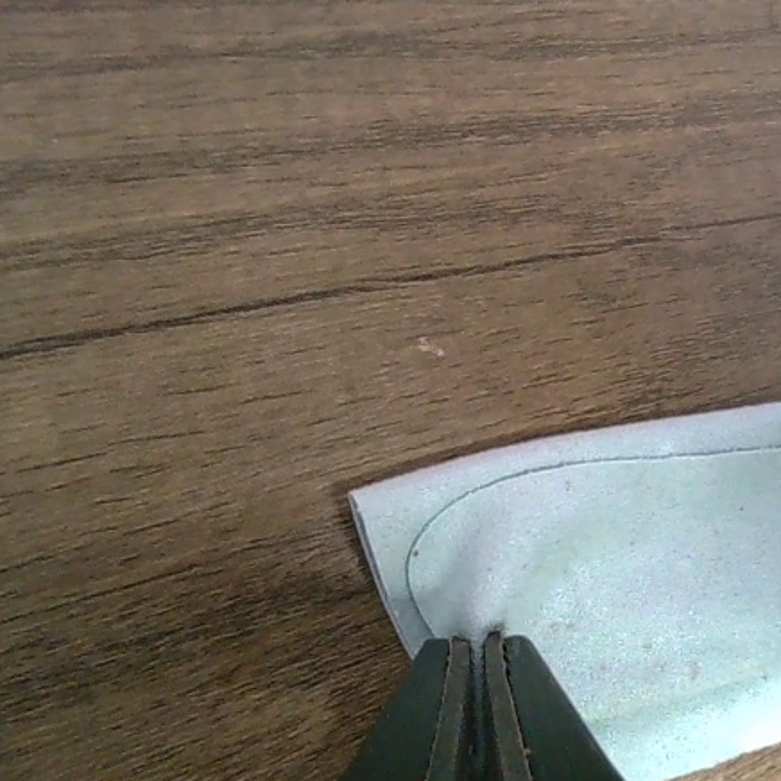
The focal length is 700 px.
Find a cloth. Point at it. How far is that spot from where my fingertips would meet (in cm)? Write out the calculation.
Where the fingertips would meet: pixel (477, 679), depth ~ 9.5 cm
Cloth: pixel (742, 579), depth ~ 11.5 cm
Forward = object depth - fingertip depth = 11.5 - 9.5 = 2.0 cm
Right of the fingertips ~ 4.4 cm
Down from the fingertips ~ -0.9 cm
Straight-line distance = sqrt(forward**2 + right**2 + down**2) = sqrt(2.0**2 + 4.4**2 + (-0.9)**2) = 4.9 cm
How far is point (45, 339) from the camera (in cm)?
8.8
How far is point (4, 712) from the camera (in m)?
0.08
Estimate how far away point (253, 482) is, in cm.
9.4
